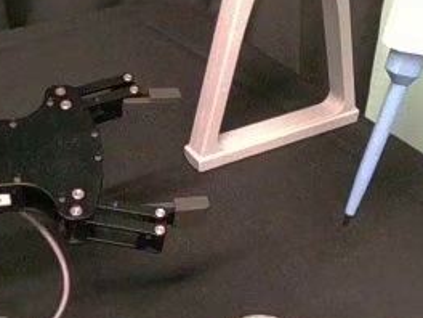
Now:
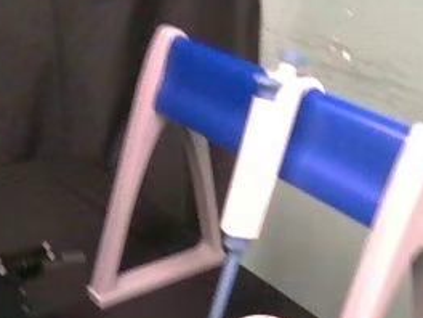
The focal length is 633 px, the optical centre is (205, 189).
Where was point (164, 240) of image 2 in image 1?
[278, 94]
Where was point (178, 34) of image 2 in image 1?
out of view
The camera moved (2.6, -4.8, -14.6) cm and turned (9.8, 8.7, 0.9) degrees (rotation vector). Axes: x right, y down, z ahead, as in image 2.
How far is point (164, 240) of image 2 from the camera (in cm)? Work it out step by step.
In image 1: (278, 94)
Lens distortion: small
Corrected for the turn = (278, 94) rotated by (-9.8, -8.7, -0.9) degrees = (180, 203)
Disparity in y = 203 - 240 = -37 px
Pixels from centre = 203 - 189 = 14 px
Depth = (focal length * move down - pixels from centre * move ahead) / disparity = (633 * (-4.8) - 14 * (-14.6)) / (-37) = (-3038.4 - (-204.4)) / (-37) = -2834 / (-37) = 76.6 cm
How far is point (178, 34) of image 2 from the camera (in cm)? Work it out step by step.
In image 1: out of view, so can't triangulate
Depth by eye: about 57.0 cm
